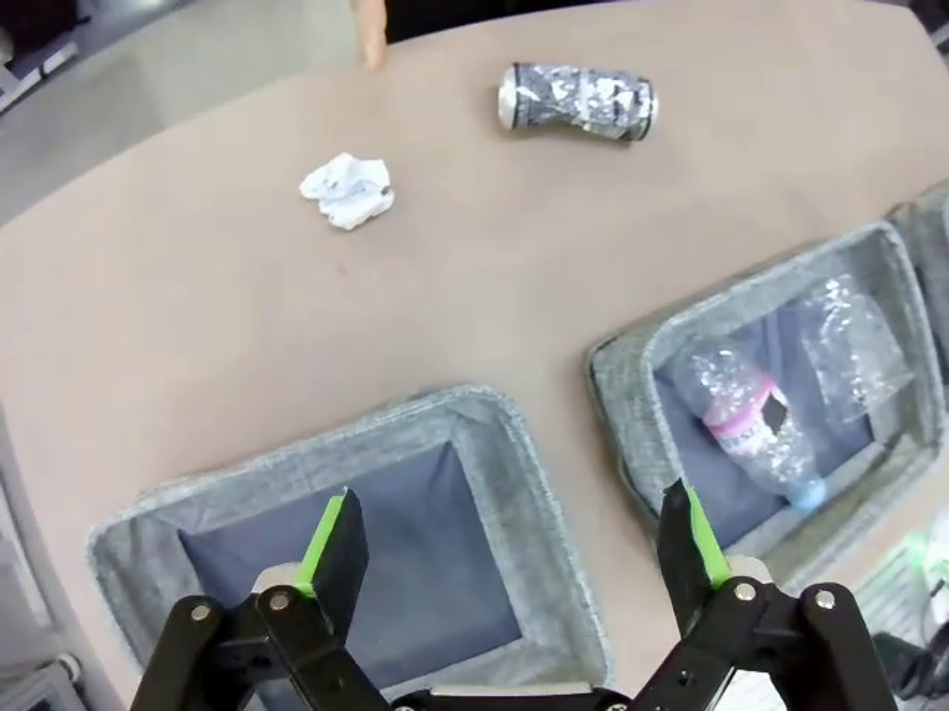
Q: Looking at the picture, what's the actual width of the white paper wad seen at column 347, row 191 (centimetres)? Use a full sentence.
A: To fit around the white paper wad seen at column 347, row 191, the fingers should spread 5.6 centimetres.
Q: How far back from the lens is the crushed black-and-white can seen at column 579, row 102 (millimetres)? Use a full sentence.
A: The crushed black-and-white can seen at column 579, row 102 lies at roughly 347 millimetres from the camera.
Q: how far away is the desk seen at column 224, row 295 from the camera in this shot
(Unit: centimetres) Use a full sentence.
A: The desk seen at column 224, row 295 lies at roughly 35.2 centimetres from the camera.
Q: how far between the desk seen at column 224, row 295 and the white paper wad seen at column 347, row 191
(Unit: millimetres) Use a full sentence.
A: The direct distance between the desk seen at column 224, row 295 and the white paper wad seen at column 347, row 191 works out to 114 millimetres.
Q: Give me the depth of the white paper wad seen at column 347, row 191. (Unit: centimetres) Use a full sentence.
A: The distance between the lens and the white paper wad seen at column 347, row 191 is 35.7 centimetres.
